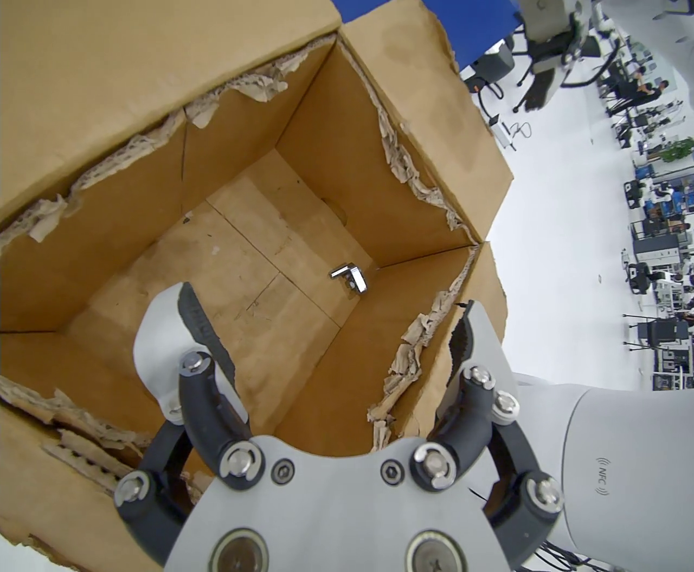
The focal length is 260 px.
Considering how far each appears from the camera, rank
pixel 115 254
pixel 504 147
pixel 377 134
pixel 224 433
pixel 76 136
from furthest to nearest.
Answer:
pixel 504 147 → pixel 377 134 → pixel 115 254 → pixel 76 136 → pixel 224 433

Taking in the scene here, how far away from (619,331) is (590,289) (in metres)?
1.113

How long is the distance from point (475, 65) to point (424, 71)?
7.363ft

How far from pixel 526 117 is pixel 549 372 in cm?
254.1

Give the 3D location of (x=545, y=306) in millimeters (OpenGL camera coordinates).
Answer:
(2002, -162, -2407)

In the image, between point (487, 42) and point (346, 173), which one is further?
point (487, 42)

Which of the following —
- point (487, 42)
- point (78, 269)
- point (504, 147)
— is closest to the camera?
point (78, 269)

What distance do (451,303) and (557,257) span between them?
3.313 meters

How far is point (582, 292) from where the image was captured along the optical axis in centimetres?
293.1

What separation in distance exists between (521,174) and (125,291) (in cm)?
311.2

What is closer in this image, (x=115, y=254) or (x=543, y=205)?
(x=115, y=254)

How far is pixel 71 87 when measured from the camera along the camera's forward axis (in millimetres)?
99

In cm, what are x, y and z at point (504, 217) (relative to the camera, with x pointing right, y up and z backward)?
(145.8, 62.9, -219.9)

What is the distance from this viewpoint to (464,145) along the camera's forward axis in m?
0.254

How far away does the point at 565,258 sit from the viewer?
2.758 meters

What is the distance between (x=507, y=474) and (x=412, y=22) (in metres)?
0.339

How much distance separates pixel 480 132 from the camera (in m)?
0.269

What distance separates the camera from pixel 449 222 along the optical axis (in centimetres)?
26.2

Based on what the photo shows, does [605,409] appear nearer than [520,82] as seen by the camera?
Yes

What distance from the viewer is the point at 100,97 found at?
0.346 ft

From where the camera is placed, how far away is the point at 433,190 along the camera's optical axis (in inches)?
9.70

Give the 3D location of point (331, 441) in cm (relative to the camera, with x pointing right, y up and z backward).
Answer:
(-0.5, -12.8, -21.6)

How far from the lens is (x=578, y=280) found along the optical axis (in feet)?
9.520
